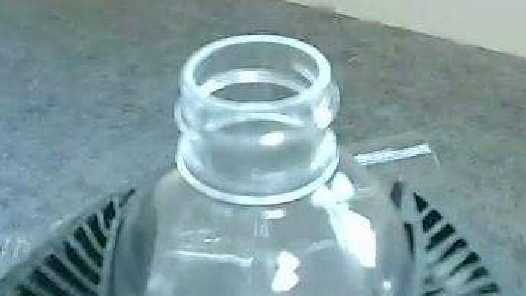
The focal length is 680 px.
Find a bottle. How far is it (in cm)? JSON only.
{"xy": [265, 254], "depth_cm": 10.0}
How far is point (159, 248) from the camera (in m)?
0.106
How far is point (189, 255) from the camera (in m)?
0.103
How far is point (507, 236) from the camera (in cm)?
31.3
